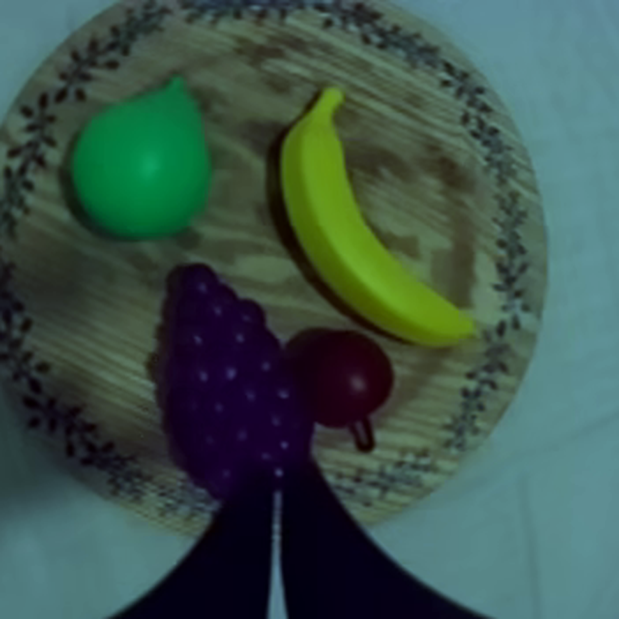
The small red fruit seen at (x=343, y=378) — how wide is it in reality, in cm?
The small red fruit seen at (x=343, y=378): about 4.5 cm.
